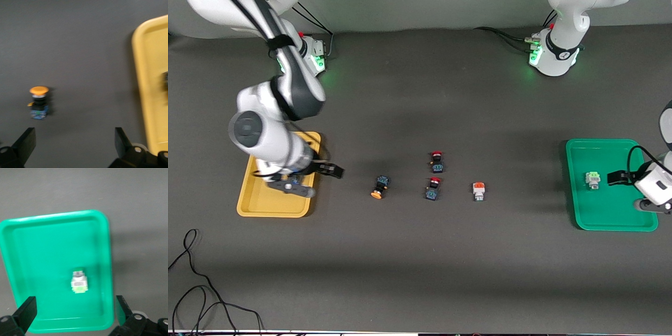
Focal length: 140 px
Operator: What's the range from the camera to the yellow tray @ x=157, y=104?
Robot: 33.3 cm
Operator: How far would I have to move to get from point x=116, y=96 to the yellow tray @ x=157, y=104 in a straight line?
Robot: 10.2 cm
Operator: Out of point x=116, y=96 and point x=58, y=11, which is closer in?
Robot: point x=58, y=11
Operator: How much distance separates the camera from point x=151, y=94?
Robot: 32.7 cm
